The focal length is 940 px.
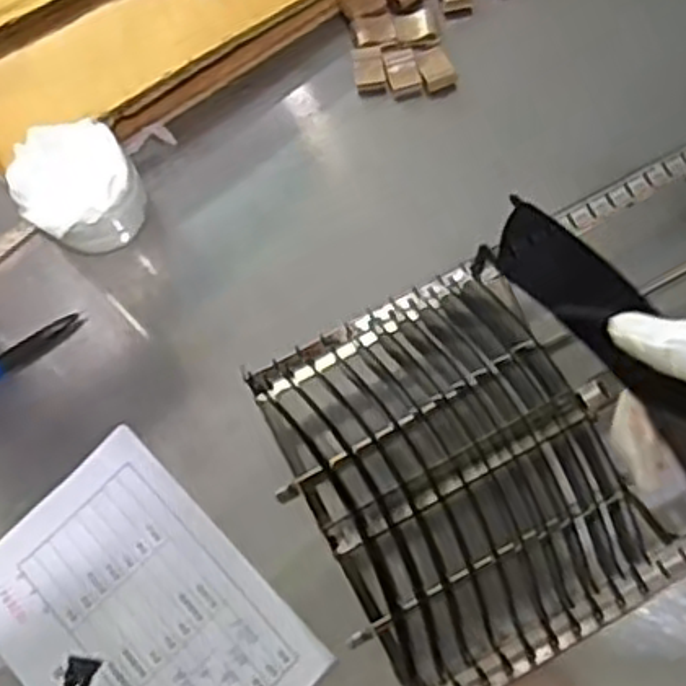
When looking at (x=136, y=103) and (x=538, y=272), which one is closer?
(x=538, y=272)

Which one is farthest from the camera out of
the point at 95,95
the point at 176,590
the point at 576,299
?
the point at 95,95

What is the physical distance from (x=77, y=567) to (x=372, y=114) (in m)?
0.328

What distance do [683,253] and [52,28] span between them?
429mm

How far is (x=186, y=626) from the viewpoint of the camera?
51.1cm

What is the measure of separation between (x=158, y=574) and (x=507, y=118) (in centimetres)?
36.1

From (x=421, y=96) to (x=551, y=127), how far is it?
0.096m

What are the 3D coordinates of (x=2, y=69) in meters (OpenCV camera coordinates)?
(-0.215, -0.173, 0.589)

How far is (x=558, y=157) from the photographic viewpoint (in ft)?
2.076

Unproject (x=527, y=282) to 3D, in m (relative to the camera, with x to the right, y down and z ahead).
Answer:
(0.093, -0.031, 0.470)

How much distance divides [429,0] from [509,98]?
0.279 feet

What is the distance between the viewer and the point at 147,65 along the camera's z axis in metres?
0.578

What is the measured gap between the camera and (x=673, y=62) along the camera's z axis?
25.57 inches

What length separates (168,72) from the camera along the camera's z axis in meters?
0.579

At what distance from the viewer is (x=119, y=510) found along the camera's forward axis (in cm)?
53.3

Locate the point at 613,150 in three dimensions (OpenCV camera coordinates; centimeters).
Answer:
(19.0, -13.5, 64.4)

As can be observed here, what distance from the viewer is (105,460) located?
0.540m

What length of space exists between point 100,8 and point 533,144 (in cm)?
29.9

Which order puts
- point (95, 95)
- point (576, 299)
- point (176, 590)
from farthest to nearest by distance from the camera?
1. point (95, 95)
2. point (176, 590)
3. point (576, 299)

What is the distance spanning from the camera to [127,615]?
20.32 inches

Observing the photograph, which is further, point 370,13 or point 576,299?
point 370,13

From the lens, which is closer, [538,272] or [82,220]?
[538,272]

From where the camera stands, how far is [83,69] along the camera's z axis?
0.580 m
